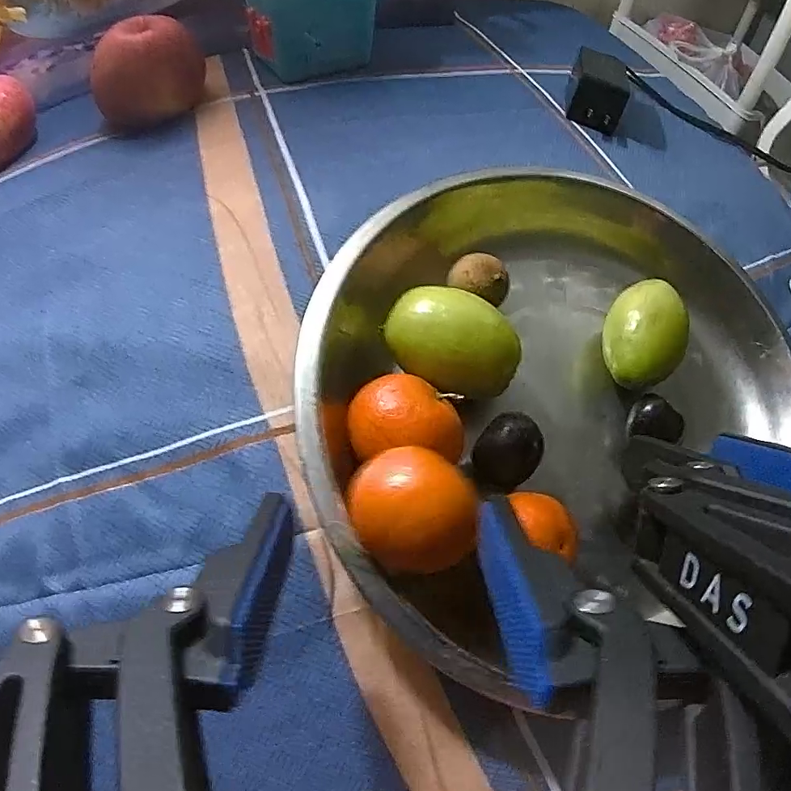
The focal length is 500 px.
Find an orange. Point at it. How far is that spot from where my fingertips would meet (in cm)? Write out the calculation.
Where the fingertips would meet: pixel (379, 503), depth ≈ 13.1 cm
Orange: pixel (411, 504), depth ≈ 12.3 cm
Forward = object depth - fingertip depth = 12.3 - 13.1 = -0.8 cm
Right of the fingertips ≈ 0.8 cm
Down from the fingertips ≈ -0.2 cm
Total distance = √(forward² + right² + down²) = √((-0.8)² + 0.8² + (-0.2)²) = 1.1 cm
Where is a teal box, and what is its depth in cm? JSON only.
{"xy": [312, 11], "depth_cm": 25.1}
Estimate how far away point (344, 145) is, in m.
0.260
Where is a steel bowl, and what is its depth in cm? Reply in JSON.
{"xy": [573, 241], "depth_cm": 23.2}
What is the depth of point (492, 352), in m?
0.171
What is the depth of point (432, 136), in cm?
27.2
